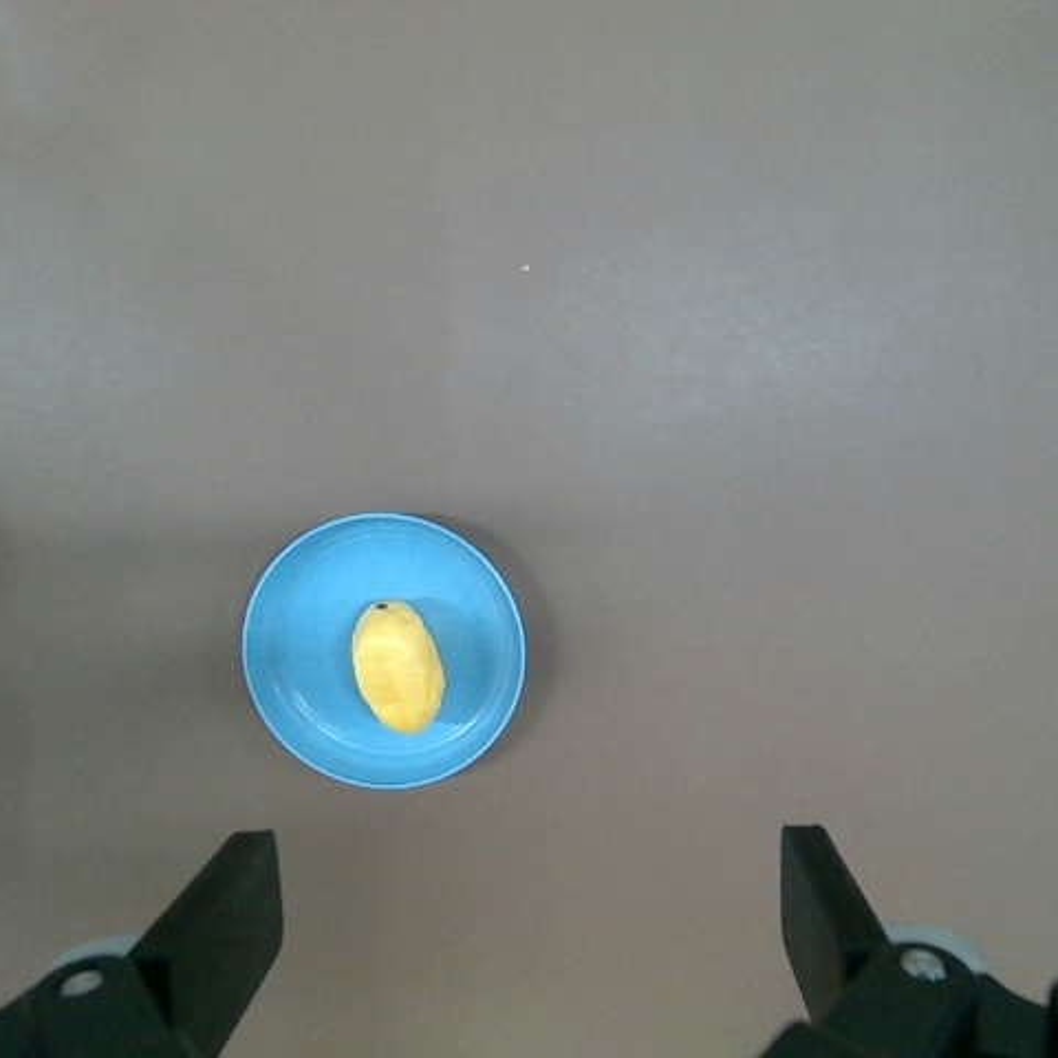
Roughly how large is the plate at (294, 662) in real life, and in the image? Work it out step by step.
Physical size ≈ 19.7 cm
Edges: (284, 551), (484, 750)
Size in the image = sqrt((484 - 284)^2 + (750 - 551)^2) = 282 px
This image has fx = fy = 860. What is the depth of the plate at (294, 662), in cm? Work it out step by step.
Distance = focal length * physical size / size in the image = 860 * 19.7 / 282 = 60.1 cm
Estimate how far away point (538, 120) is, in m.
0.565
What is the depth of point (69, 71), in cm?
56.0
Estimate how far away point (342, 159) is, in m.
0.568
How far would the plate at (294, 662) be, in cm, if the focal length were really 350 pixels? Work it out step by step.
Distance = focal length * physical size / size in the image = 350 * 19.7 / 282 = 24.5 cm
